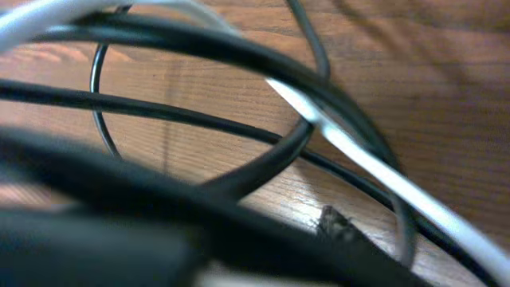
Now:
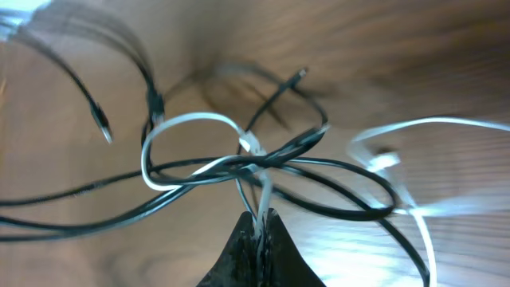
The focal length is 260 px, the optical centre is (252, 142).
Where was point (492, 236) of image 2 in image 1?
out of view
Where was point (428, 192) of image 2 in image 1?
out of view
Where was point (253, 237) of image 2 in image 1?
on the gripper
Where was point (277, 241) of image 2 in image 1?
on the gripper
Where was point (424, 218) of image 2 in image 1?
out of view
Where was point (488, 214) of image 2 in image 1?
out of view
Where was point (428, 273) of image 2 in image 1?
out of view
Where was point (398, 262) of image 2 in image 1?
out of view
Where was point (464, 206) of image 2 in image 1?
out of view
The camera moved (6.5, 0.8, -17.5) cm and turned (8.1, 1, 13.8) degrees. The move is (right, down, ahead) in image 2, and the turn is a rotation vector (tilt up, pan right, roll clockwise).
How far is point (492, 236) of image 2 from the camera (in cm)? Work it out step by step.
Same point in image 1: out of view, so can't triangulate
Depth ≈ 18.6 cm
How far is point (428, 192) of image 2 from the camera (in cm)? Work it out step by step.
Same point in image 1: out of view, so can't triangulate
Depth ≈ 20.7 cm
